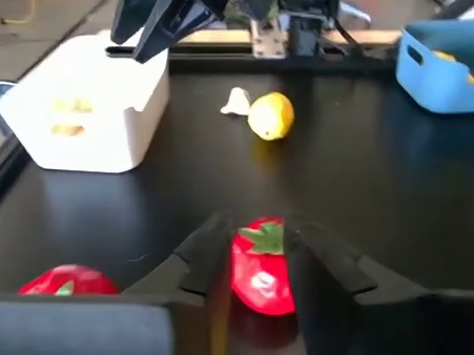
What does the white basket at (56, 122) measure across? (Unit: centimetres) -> 18.1
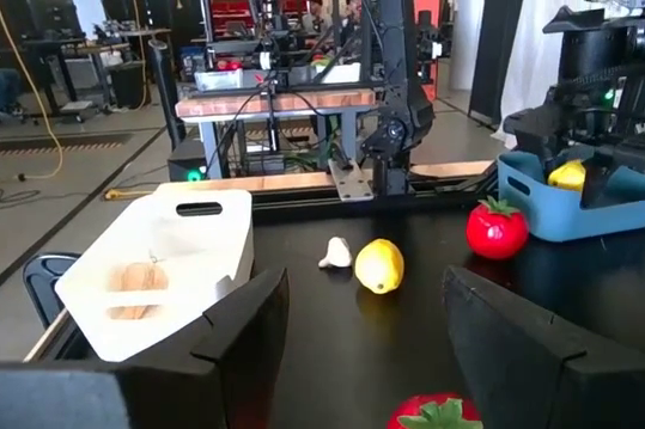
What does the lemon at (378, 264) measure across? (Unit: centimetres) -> 5.3
